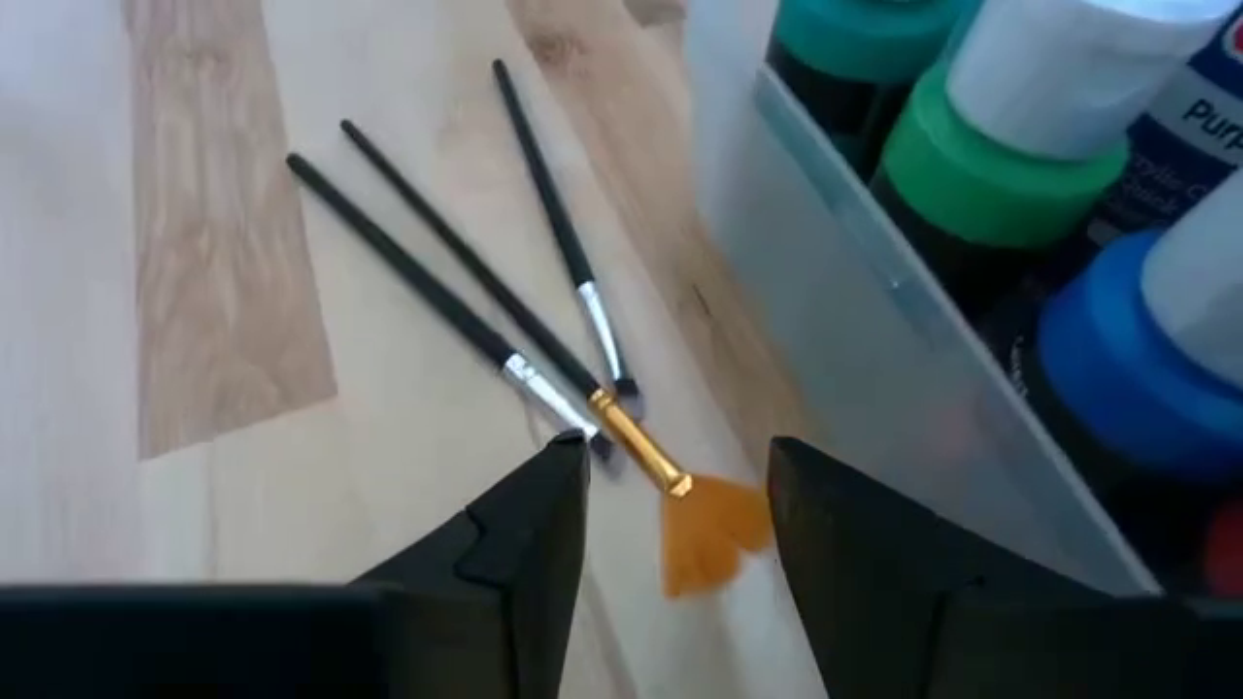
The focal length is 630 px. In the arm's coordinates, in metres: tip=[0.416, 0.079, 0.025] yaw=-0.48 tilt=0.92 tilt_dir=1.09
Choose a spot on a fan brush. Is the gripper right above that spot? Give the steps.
Fan brush: pixel (684, 509)
Where the gripper would land: (668, 527)
Error right in the image ≈ 0.004 m
Error up in the image ≈ 0.004 m
Image right, in the arm's axes = (cos(yaw), sin(yaw)) = (cos(-0.48), sin(-0.48)) = (0.887, -0.462)
Image up, in the arm's axes = (-sin(yaw), cos(yaw)) = (0.462, 0.887)
Move = error right × image right + error up × image up = 0.004 × (0.887, -0.462) + 0.004 × (0.462, 0.887) = (0.005, 0.002) m
New position = tip + move = (0.416, 0.079) + (0.005, 0.002) = (0.421, 0.081) m
Length of the move = √(0.005² + 0.002²) = 0.005 m
Lined up (within 0.02 m)? 0.005 < 0.02, so yes
